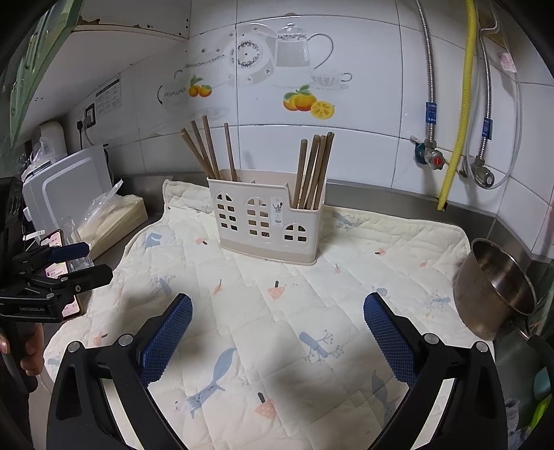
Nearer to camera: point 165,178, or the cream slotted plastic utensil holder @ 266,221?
the cream slotted plastic utensil holder @ 266,221
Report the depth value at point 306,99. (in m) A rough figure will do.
0.33 m
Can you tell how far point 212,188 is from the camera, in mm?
328 mm
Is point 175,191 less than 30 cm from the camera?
nope
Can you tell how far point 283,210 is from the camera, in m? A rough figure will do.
0.30 m
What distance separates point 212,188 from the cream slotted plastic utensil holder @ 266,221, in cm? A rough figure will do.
10 cm
